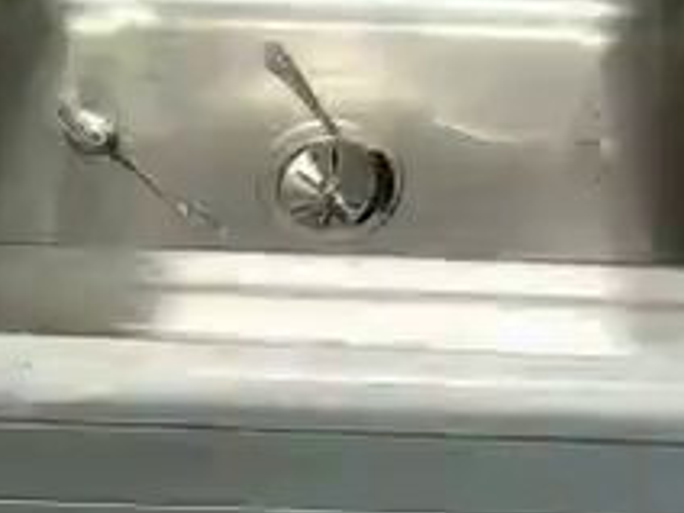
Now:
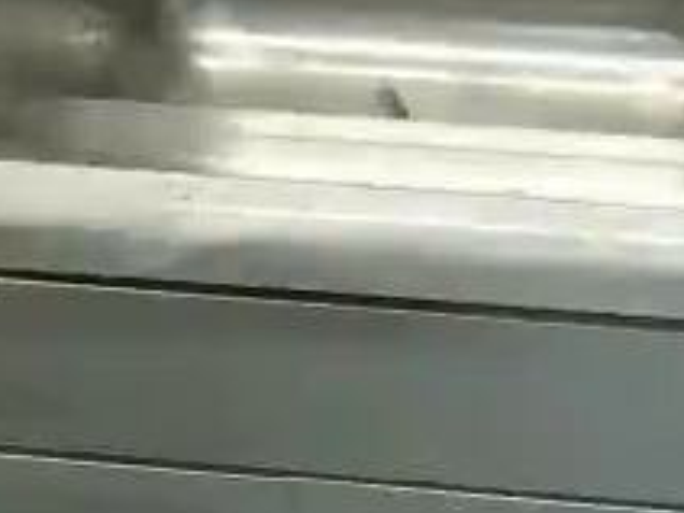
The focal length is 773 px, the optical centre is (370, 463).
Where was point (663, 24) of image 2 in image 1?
out of view
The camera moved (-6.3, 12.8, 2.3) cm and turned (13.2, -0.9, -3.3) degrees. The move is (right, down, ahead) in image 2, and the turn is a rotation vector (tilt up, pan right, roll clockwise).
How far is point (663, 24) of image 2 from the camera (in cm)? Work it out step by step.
Same point in image 1: out of view, so can't triangulate
Depth ≈ 63.7 cm
